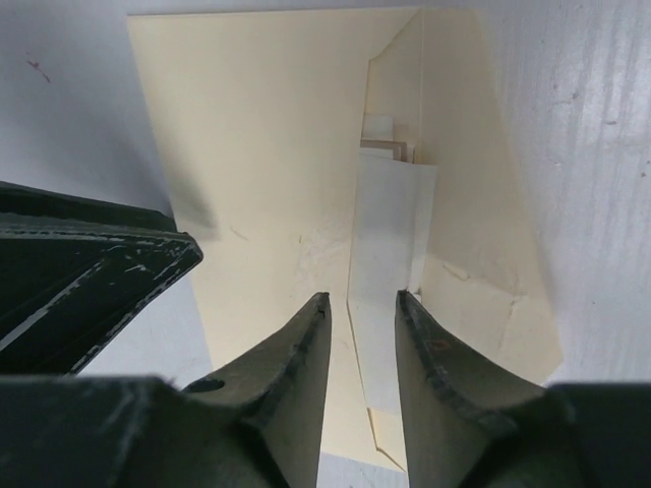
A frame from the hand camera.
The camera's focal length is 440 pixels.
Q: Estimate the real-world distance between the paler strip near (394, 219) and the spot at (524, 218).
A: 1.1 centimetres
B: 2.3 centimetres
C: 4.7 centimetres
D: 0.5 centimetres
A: C: 4.7 centimetres
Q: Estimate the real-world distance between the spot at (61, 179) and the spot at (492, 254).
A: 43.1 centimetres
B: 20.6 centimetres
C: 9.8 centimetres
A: B: 20.6 centimetres
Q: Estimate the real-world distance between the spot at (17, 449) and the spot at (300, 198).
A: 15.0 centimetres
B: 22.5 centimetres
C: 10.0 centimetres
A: A: 15.0 centimetres
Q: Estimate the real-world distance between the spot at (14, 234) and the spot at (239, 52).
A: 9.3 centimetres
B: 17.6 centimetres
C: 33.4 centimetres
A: A: 9.3 centimetres
